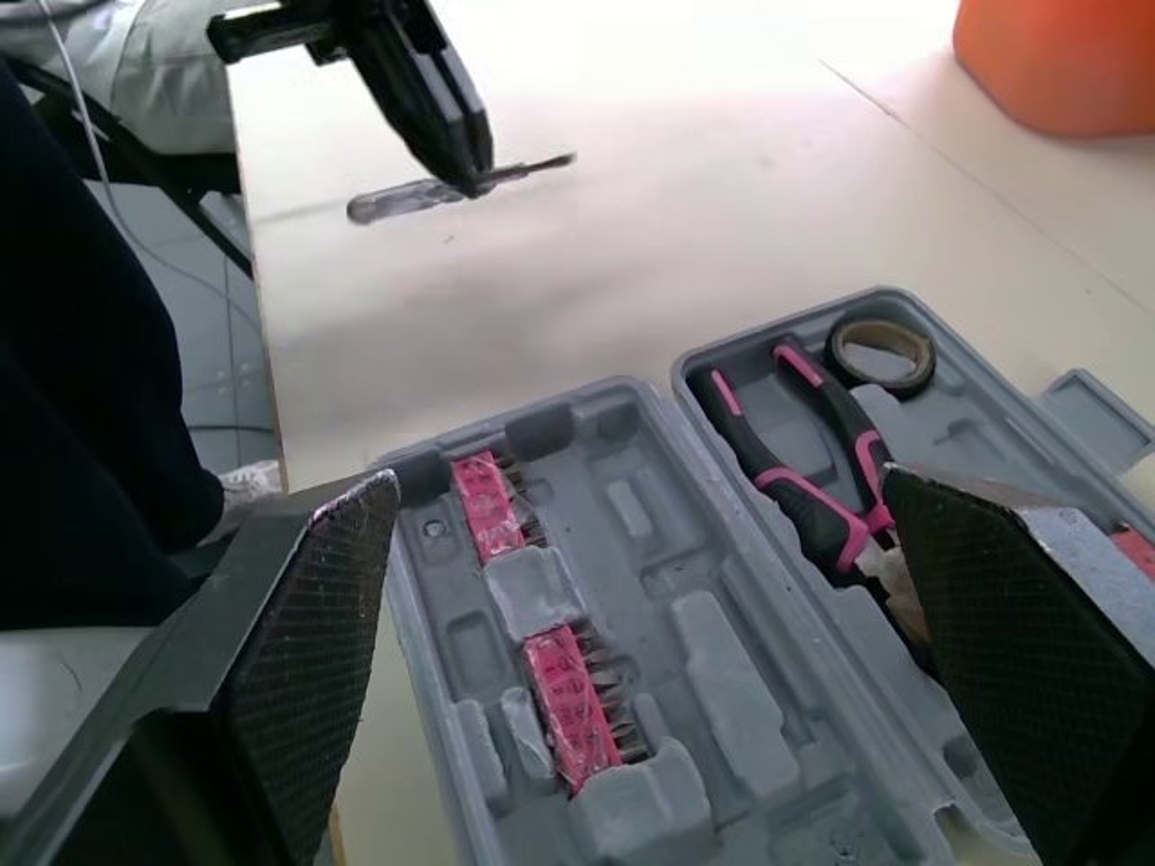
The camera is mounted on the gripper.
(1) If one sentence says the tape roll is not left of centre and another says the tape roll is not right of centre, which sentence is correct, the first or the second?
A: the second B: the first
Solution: B
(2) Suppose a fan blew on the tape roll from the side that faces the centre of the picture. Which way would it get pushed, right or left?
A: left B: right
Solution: B
